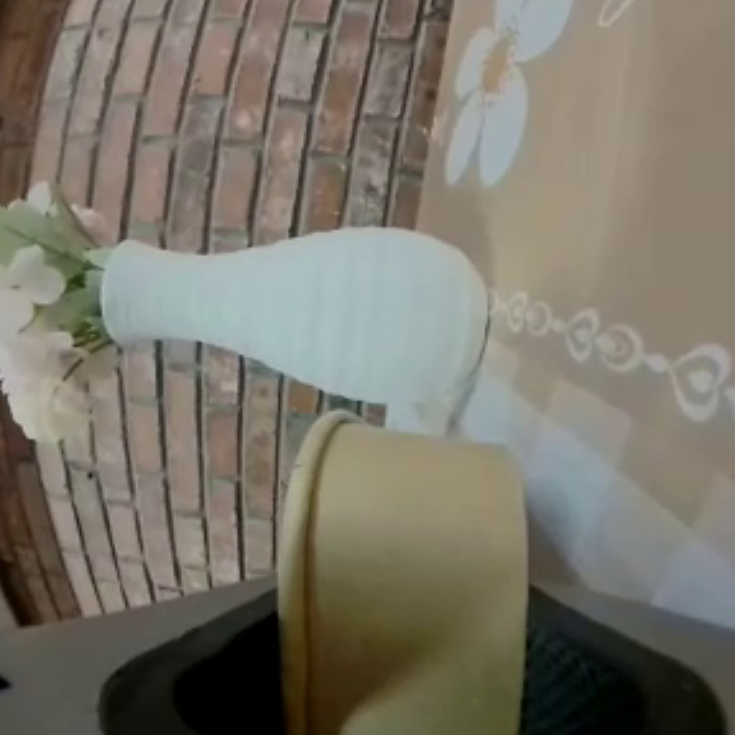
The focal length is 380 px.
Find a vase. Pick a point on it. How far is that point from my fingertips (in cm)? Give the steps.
Where the fingertips would meet: at (385, 571), depth: about 10.7 cm
Vase: at (358, 312), depth: about 19.5 cm
Forward = object depth - fingertip depth = 19.5 - 10.7 = 8.8 cm
Right of the fingertips: about -1.9 cm
Down from the fingertips: about -9.3 cm
Distance = sqrt(forward^2 + right^2 + down^2) = sqrt(8.8^2 + (-1.9)^2 + (-9.3)^2) = 12.9 cm
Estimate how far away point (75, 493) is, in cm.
52.4
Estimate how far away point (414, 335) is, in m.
0.20
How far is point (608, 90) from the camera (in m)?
0.12
